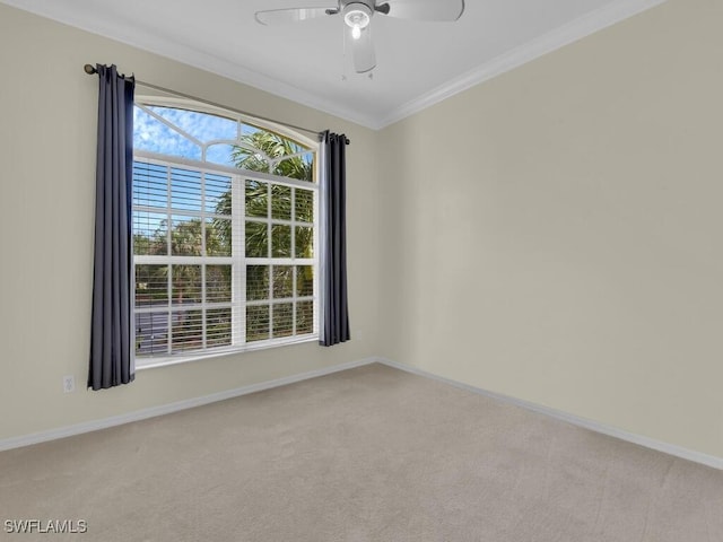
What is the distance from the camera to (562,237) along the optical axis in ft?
8.92

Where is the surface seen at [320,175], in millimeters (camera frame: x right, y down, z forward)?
(-439, -1017, 3797)

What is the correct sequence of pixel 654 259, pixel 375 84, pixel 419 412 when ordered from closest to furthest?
pixel 654 259
pixel 419 412
pixel 375 84

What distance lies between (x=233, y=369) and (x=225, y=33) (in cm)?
275

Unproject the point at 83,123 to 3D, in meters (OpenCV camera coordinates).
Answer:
(-1.97, -1.04, 2.52)

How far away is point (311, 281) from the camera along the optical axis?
3898 millimetres

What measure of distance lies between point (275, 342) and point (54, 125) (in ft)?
7.78

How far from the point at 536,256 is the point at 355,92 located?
2368 millimetres

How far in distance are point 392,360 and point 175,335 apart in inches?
91.0

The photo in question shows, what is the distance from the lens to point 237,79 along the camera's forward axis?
321 centimetres

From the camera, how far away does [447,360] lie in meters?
3.55

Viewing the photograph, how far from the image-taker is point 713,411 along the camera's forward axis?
2080 mm

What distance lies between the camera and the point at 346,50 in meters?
2.90

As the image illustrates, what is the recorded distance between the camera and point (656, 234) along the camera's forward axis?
2.27m

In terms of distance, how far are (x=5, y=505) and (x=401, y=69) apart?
3910 millimetres

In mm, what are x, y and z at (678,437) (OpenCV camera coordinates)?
(1953, 1027, 2197)

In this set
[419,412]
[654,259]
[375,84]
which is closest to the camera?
[654,259]

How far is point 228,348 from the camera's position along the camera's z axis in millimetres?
3270

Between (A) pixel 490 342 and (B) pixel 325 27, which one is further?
(A) pixel 490 342

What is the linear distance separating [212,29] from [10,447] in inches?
125

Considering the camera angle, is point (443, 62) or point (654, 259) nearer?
point (654, 259)

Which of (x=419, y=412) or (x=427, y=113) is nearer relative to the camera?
(x=419, y=412)

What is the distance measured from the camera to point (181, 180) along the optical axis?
302 cm
